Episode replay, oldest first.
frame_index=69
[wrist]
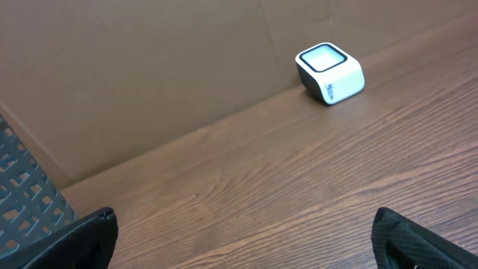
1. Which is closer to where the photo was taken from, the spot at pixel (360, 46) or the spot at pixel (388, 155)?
The spot at pixel (388, 155)
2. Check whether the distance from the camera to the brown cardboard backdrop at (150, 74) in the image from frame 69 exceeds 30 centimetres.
Yes
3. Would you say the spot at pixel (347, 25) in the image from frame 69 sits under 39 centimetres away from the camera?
No
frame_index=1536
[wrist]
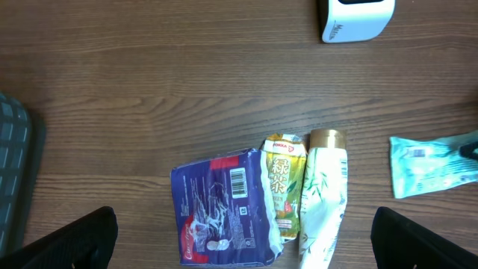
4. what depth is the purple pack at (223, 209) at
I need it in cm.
27.3 centimetres
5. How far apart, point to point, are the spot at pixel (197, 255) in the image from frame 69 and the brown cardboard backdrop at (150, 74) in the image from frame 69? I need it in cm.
43.9 centimetres
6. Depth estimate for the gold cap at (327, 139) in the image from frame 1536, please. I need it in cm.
31.8 centimetres
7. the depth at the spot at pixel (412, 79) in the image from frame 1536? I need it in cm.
37.0 centimetres
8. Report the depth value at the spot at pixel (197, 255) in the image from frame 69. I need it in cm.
30.4 centimetres
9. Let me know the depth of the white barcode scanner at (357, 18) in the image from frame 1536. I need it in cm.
33.1 centimetres
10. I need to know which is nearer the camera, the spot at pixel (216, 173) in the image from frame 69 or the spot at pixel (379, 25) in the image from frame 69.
The spot at pixel (216, 173) in the image from frame 69
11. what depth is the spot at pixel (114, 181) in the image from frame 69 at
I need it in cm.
57.0 centimetres
